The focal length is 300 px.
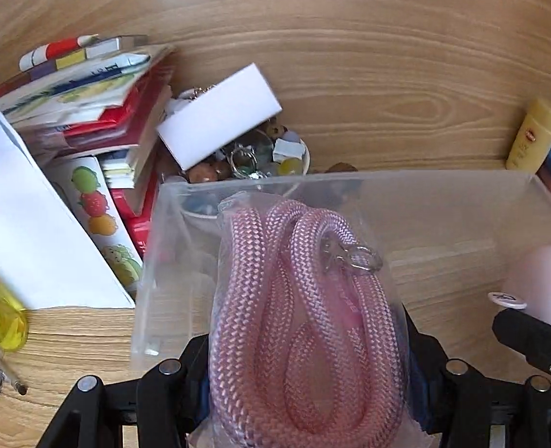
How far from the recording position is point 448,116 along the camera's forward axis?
0.817 feet

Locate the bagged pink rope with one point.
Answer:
(302, 332)

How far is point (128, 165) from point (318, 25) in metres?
0.17

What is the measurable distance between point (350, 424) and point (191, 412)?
0.04 metres

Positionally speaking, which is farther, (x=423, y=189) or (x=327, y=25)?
(x=327, y=25)

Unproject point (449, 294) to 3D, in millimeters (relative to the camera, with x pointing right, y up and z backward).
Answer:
(123, -50, -181)

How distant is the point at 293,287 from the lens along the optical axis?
0.325ft

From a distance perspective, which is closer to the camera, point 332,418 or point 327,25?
point 332,418

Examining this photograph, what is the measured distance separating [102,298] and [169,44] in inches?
7.39

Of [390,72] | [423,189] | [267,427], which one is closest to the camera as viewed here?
[267,427]

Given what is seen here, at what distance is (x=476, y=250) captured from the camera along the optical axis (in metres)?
0.20

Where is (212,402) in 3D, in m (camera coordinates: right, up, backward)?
(-0.019, -0.048, -0.070)

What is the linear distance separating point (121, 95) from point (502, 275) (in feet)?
0.91

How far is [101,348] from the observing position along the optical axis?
6.68 inches

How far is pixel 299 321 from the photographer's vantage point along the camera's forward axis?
0.303 feet

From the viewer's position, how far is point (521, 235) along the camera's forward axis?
175 millimetres

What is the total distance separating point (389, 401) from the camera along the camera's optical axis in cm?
7.2

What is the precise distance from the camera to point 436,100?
236 millimetres
